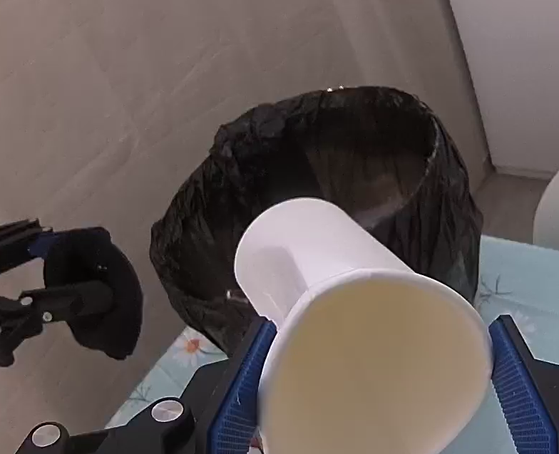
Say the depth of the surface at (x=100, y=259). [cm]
Looks like 23 cm.

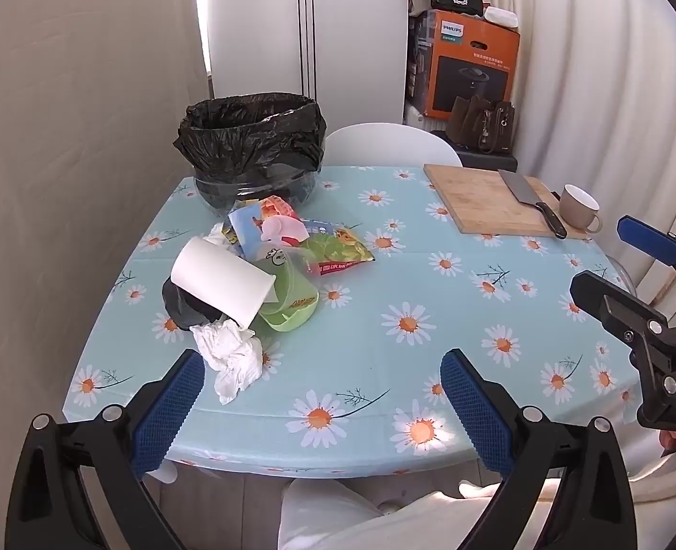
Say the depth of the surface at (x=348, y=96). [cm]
Looks like 131 cm.

